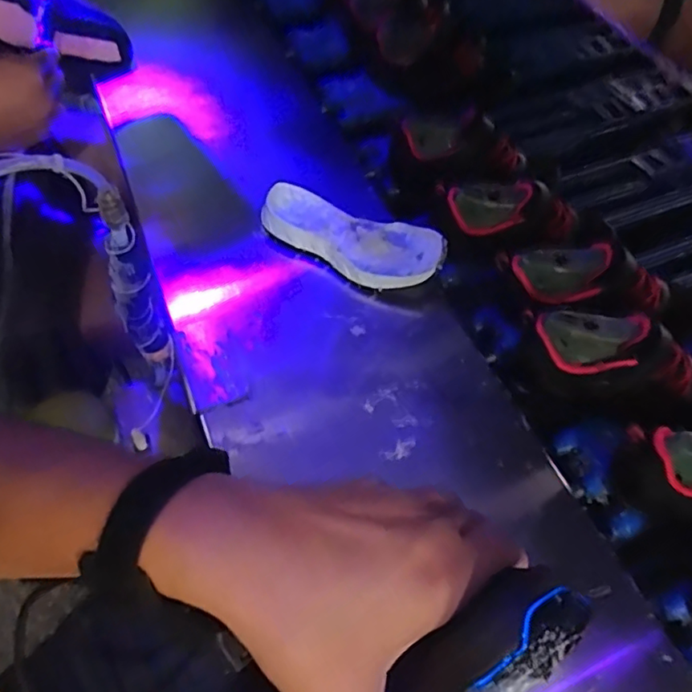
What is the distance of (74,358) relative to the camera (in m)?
0.633

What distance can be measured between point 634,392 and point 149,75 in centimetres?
65.5

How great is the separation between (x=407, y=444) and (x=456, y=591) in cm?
21.9

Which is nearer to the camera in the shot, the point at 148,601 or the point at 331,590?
the point at 331,590

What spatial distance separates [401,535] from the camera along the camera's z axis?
0.761ft

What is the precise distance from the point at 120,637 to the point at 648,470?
0.429 metres

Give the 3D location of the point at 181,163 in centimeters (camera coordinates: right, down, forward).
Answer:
(-19.0, -21.1, 66.1)

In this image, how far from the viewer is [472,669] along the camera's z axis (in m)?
0.208

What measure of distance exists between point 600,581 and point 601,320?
7.73 inches

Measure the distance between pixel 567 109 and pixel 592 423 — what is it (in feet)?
1.383

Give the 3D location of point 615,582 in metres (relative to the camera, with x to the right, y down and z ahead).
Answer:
(0.184, 0.161, 0.390)

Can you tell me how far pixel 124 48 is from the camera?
2.251 ft

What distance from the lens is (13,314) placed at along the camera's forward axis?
24.39 inches

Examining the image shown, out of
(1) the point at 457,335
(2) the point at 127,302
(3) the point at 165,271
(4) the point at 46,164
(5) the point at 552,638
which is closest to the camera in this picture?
(5) the point at 552,638

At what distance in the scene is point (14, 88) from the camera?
20.37 inches

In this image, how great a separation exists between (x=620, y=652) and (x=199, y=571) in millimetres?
297

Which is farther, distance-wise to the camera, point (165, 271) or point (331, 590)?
point (165, 271)

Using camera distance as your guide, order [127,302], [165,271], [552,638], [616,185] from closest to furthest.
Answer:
[552,638] < [127,302] < [165,271] < [616,185]

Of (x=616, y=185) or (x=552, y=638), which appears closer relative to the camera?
(x=552, y=638)

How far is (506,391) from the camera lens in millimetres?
482

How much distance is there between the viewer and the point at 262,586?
0.692ft

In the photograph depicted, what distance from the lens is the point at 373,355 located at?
19.45 inches

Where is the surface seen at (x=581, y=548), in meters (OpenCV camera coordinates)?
(0.166, 0.143, 0.403)
